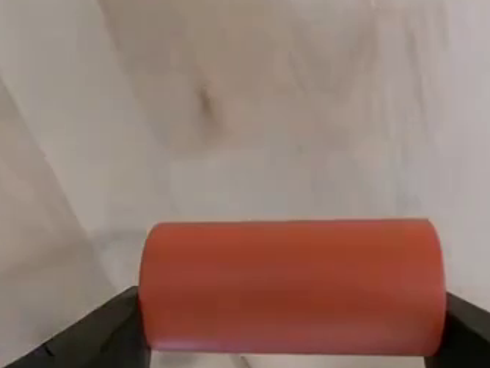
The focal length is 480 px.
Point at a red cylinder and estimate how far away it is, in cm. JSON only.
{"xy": [291, 288], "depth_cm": 8.8}
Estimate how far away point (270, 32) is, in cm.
17.5
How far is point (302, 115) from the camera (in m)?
0.192
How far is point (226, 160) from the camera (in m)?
0.202
